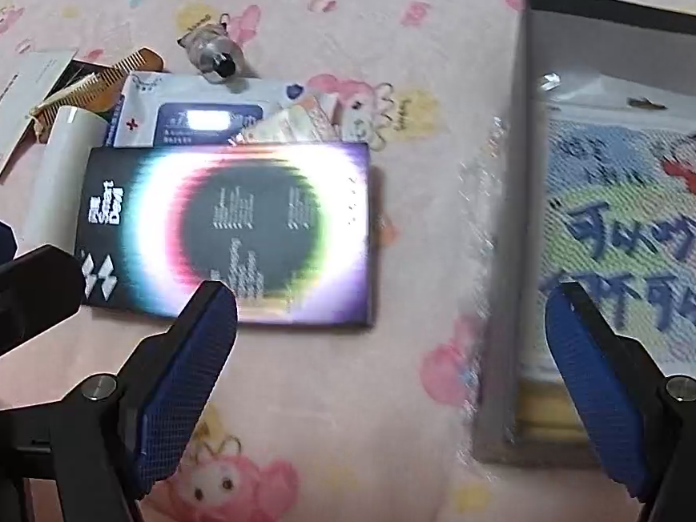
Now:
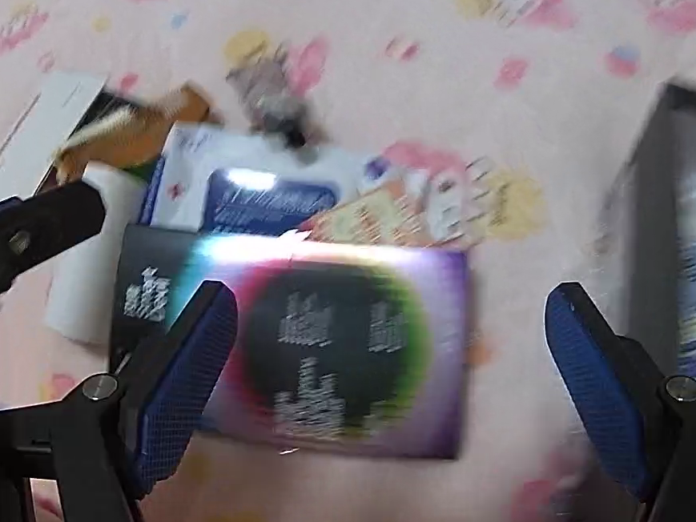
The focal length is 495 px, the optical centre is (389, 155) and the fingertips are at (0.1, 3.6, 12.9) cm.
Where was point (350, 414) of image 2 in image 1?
[269, 286]
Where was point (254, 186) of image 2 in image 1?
[194, 111]
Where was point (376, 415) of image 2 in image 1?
[294, 288]
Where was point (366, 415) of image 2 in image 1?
[285, 287]
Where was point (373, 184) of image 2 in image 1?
[293, 101]
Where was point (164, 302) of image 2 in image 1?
[120, 208]
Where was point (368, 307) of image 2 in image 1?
[285, 194]
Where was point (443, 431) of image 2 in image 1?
[353, 298]
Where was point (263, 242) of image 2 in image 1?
[201, 152]
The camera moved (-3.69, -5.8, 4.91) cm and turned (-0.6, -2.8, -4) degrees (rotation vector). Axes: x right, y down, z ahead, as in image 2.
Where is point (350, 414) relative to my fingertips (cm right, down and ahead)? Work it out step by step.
In image 1: (269, 286)
Lens distortion: too large to triangulate
Depth by eye ~ 20.9 cm
Right of the camera ~ -1.8 cm
Down from the camera ~ 12.2 cm
Offset = (right, down, depth) - fingertips = (-1.8, 12.2, 20.9) - (0.1, 3.6, 12.9) = (-1.9, 8.6, 8.0) cm
Between the fingers? no
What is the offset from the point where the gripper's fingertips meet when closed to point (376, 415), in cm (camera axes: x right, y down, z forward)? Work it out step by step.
In image 1: (294, 288)
Lens distortion: too large to triangulate
Depth by eye ~ 20.9 cm
Right of the camera ~ -0.6 cm
Down from the camera ~ 12.2 cm
Offset = (right, down, depth) - fingertips = (-0.6, 12.2, 20.9) - (0.1, 3.6, 12.9) = (-0.7, 8.6, 8.0) cm
Between the fingers? no
